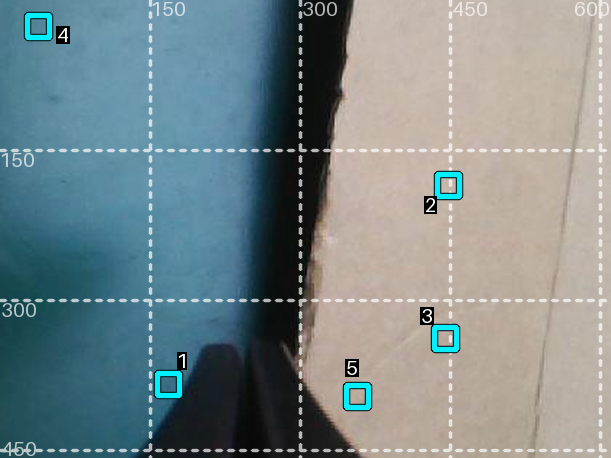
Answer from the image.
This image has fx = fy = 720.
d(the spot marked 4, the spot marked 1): 9 cm
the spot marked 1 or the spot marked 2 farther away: the spot marked 2
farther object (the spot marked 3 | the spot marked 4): the spot marked 3
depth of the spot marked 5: 20 cm
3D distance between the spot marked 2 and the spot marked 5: 6 cm
